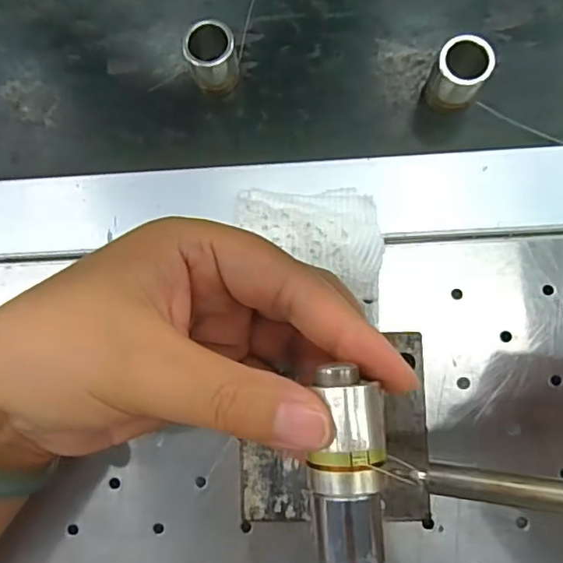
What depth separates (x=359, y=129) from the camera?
264 millimetres

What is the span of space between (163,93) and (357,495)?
0.674 ft

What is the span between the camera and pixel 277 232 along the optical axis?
248 millimetres

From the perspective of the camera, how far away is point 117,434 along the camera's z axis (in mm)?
195

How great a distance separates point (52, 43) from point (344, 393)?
0.757 ft

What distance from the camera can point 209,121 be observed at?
0.871 feet

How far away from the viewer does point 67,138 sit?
26.4 cm

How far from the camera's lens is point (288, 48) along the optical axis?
26.8cm

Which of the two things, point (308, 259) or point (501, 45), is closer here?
point (308, 259)

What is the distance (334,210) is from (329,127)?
0.148ft

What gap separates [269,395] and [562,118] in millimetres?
202

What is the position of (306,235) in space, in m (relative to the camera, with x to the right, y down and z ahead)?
(0.010, -0.021, 0.246)

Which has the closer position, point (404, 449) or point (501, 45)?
point (404, 449)

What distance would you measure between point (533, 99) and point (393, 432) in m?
0.166

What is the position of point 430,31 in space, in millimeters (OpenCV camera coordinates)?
(71, -121, 268)

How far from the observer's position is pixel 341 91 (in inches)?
10.49

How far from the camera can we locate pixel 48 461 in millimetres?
201

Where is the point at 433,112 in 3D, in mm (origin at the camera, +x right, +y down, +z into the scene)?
(71, -80, 264)

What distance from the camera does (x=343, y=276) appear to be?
236 millimetres
